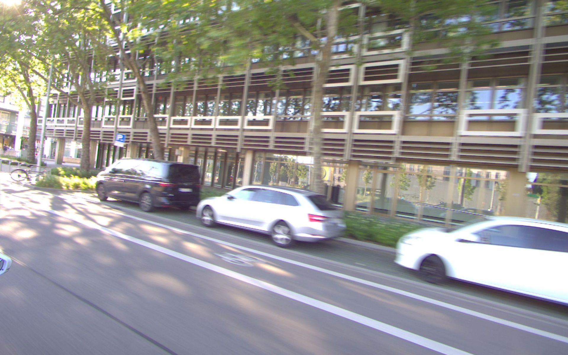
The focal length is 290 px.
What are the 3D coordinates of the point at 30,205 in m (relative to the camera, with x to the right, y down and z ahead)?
(-7.87, 0.61, 9.02)

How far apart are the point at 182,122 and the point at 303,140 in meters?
12.0

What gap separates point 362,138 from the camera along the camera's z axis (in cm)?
1540

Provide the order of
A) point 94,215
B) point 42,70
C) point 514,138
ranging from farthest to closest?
point 42,70 > point 514,138 > point 94,215

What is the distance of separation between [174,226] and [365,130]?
35.3ft

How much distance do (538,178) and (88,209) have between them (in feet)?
60.2

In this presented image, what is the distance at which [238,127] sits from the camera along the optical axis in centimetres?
1966

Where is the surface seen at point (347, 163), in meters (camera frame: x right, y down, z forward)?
(3.68, -1.26, 17.17)

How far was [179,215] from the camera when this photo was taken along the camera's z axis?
10.8m

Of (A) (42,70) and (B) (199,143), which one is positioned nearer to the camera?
(B) (199,143)

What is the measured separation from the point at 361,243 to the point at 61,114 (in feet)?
135

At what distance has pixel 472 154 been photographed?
12.8m

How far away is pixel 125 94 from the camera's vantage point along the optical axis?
28.6m

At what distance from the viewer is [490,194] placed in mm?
20014

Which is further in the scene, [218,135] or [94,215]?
[218,135]

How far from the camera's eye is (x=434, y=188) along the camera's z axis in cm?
2177

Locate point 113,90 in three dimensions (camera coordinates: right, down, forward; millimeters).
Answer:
(-16285, -8655, 27659)

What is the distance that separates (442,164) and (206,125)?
54.2 ft

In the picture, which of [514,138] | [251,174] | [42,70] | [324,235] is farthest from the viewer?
[42,70]

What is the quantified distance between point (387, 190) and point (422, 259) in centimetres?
1831

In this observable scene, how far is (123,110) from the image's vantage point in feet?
94.1

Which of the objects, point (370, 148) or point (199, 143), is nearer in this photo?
point (370, 148)

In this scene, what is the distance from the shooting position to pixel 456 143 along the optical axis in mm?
13223
